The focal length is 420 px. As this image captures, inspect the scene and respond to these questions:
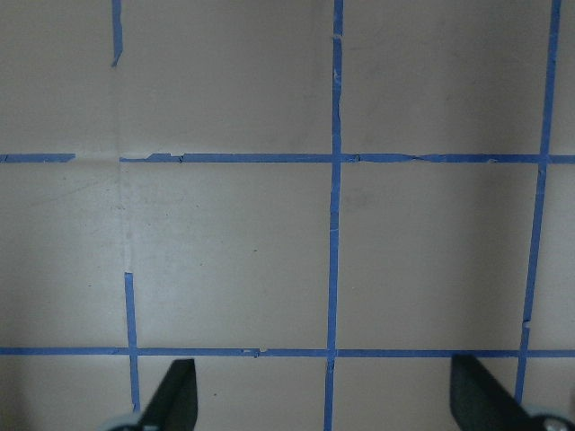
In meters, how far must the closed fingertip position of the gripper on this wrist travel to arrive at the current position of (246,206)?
0.343

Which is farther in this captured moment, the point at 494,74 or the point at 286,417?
the point at 286,417

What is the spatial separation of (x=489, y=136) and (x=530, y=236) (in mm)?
130

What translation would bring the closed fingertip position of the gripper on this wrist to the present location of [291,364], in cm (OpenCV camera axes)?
(-0.9, 12.8, 36.1)

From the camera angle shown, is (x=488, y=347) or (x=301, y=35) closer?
(x=301, y=35)

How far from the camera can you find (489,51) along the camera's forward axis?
1.515 ft

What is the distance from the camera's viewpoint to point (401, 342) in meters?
0.515

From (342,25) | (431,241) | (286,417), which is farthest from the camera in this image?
(286,417)

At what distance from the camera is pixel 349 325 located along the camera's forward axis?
513mm

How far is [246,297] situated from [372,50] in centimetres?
32.1

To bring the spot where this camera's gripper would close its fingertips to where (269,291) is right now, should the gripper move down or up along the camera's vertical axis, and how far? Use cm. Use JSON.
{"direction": "down", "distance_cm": 3.4}

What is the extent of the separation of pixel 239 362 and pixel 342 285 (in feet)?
0.528

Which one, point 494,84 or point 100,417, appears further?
point 100,417

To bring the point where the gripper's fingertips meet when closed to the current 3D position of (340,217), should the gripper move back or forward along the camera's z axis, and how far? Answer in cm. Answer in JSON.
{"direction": "forward", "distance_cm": 33.2}

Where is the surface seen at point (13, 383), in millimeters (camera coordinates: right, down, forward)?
(-352, 215, 528)

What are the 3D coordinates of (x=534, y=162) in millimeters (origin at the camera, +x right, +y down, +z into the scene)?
(282, -62, 480)

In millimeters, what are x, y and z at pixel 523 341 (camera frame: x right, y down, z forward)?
(289, 156, 514)

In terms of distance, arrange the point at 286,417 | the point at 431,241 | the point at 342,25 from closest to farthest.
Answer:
the point at 342,25 → the point at 431,241 → the point at 286,417

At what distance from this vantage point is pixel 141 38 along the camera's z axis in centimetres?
46.3

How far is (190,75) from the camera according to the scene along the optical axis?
46.9 centimetres

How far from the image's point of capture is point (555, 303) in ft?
1.659

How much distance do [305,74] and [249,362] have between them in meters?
0.351

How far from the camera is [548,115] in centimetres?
47.2

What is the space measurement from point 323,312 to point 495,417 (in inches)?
15.89

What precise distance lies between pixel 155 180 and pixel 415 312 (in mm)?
348

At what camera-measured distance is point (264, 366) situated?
0.522m

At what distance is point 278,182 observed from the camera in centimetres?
48.7
